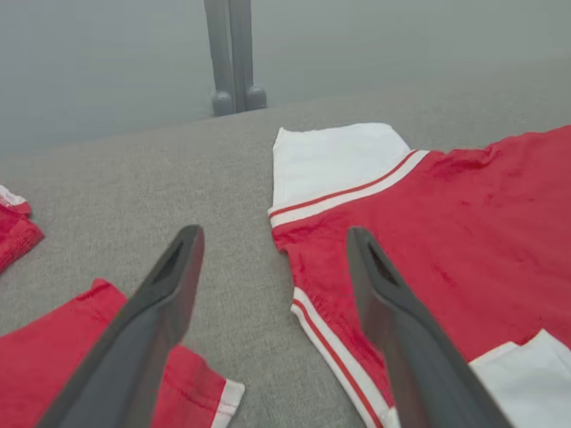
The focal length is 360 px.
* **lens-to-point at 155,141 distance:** 37.0 centimetres
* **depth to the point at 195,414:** 17.7 centimetres
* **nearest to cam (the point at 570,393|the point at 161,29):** The point at 570,393
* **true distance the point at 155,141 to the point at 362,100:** 24.0 centimetres
